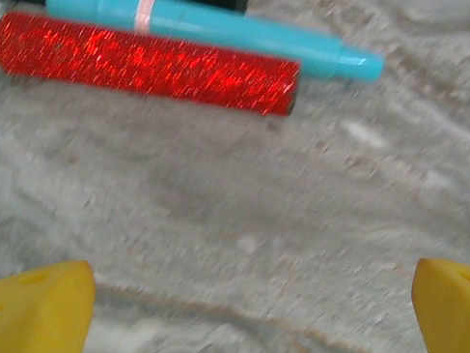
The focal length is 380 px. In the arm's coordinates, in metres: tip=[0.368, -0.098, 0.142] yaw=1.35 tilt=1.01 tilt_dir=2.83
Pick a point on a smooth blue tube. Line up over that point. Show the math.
Smooth blue tube: at (213, 24)
Where the gripper would land: (218, 331)
Error right in the picture: about -0.014 m
Error up in the picture: about 0.182 m
Picture right, in the arm's axes = (cos(yaw), sin(yaw)) = (cos(1.35), sin(1.35)) = (0.219, 0.976)
Picture up, in the arm's axes = (-sin(yaw), cos(yaw)) = (-0.976, 0.219)
Move = error right * picture right + error up * picture up = -0.014 * (0.219, 0.976) + 0.182 * (-0.976, 0.219) = (-0.181, 0.026) m
Goal = tip + move = (0.368, -0.098) + (-0.181, 0.026) = (0.187, -0.072) m
Length of the move = sqrt((-0.181)^2 + 0.026^2) = 0.183 m
Lined up before moving (within 0.02 m)? 0.183 >= 0.02, so no
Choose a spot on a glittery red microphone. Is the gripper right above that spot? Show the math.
Glittery red microphone: at (140, 62)
Where the gripper would land: (218, 331)
Error right in the picture: about -0.058 m
Error up in the picture: about 0.144 m
Picture right, in the arm's axes = (cos(yaw), sin(yaw)) = (cos(1.35), sin(1.35)) = (0.219, 0.976)
Picture up, in the arm's axes = (-sin(yaw), cos(yaw)) = (-0.976, 0.219)
Move = error right * picture right + error up * picture up = -0.058 * (0.219, 0.976) + 0.144 * (-0.976, 0.219) = (-0.153, -0.025) m
Goal = tip + move = (0.368, -0.098) + (-0.153, -0.025) = (0.215, -0.123) m
Length of the move = sqrt((-0.153)^2 + (-0.025)^2) = 0.155 m
Lined up (within 0.02 m)? 0.155 >= 0.02, so no
